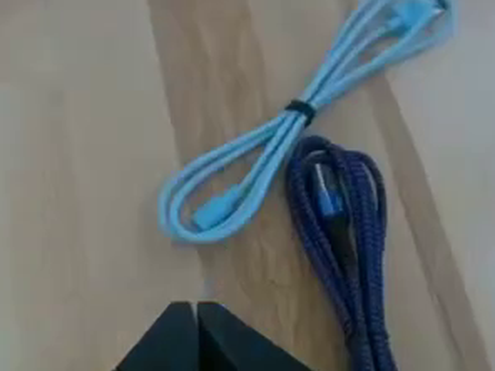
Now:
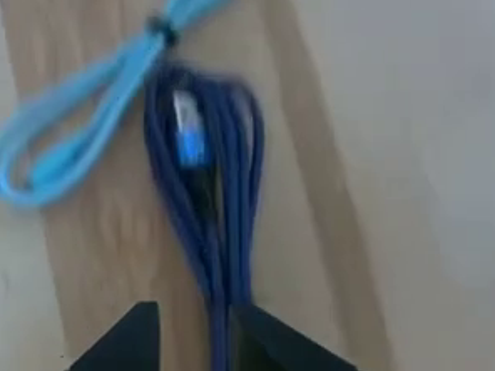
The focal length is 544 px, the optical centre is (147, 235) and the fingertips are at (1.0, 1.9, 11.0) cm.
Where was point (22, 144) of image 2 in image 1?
[187, 194]
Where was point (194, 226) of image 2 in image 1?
[333, 265]
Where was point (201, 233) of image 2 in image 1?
[340, 271]
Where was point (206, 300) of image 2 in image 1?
[344, 333]
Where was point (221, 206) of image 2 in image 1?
[355, 251]
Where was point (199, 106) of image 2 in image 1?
[334, 172]
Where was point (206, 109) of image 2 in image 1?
[340, 174]
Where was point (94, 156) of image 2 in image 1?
[254, 206]
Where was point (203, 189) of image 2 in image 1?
[339, 235]
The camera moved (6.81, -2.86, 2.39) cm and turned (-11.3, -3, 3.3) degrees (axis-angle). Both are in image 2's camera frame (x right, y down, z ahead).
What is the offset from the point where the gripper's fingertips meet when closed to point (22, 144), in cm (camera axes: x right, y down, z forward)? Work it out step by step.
Same point in image 1: (187, 194)
Lens distortion: small
Corrected for the turn = (187, 194) rotated by (11.3, 3, -3.3) degrees = (212, 79)
Disparity in x = 212 - 22 = 190 px
Pixels from centre = 212 - 147 = 65 px
Depth = (focal length * move right - pixels from centre * move ahead) / disparity = (544 * 6.81 - 65 * 2.39) / 190 = (3704.64 - 155.35) / 190 = 3549.29 / 190 = 18.7 cm
Right of the camera = (x - centre x) * depth / focal length = (22 - 147) * 18.7 / 544 = -4.3 cm
Down from the camera = (y - centre y) * depth / focal length = (144 - 235) * 18.7 / 544 = -3.1 cm
Offset = (right, down, depth) - fingertips = (-4.3, -3.1, 18.7) - (1.0, 1.9, 11.0) = (-5.3, -5.0, 7.7) cm
Is that point where the fingertips would close? no
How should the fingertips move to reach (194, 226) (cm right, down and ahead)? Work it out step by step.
Same point in image 1: (333, 265)
Lens distortion: small
Corrected for the turn = (333, 265) rotated by (11.3, 3, -3.3) degrees = (366, 145)
Disparity in x = 366 - 194 = 172 px
Pixels from centre = 366 - 147 = 219 px
Depth = (focal length * move right - pixels from centre * move ahead) / disparity = (544 * 6.81 - 219 * 2.39) / 172 = (3704.64 - 523.41) / 172 = 3181.23 / 172 = 18.5 cm
Right of the camera = (x - centre x) * depth / focal length = (194 - 147) * 18.5 / 544 = 1.6 cm
Down from the camera = (y - centre y) * depth / focal length = (226 - 235) * 18.5 / 544 = -0.3 cm
Offset = (right, down, depth) - fingertips = (1.6, -0.3, 18.5) - (1.0, 1.9, 11.0) = (0.6, -2.2, 7.5) cm
Is that point where the fingertips would close? no
